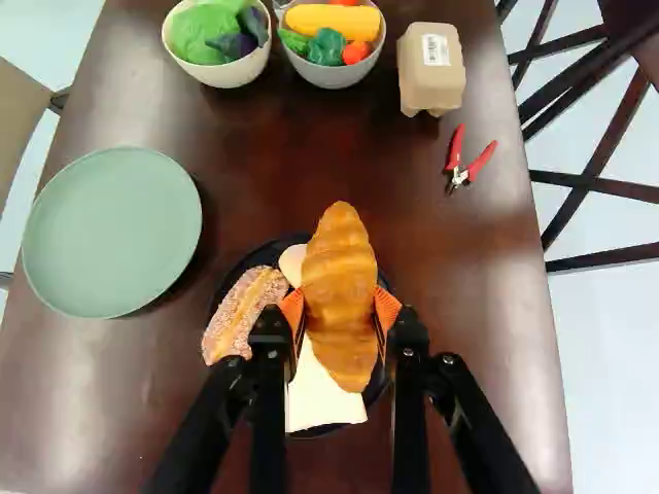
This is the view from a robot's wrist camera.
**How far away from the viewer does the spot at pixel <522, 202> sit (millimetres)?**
Around 397 mm.

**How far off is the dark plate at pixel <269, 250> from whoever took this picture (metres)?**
The camera is 0.356 m from the dark plate at pixel <269, 250>.

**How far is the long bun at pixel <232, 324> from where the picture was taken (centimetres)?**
Maybe 28.3 cm.

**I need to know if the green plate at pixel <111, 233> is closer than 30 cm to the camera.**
Nope

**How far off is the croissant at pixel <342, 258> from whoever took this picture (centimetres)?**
The croissant at pixel <342, 258> sits about 17.2 cm away.

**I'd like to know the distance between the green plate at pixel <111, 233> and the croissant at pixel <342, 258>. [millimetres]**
Around 384 mm, point to point.

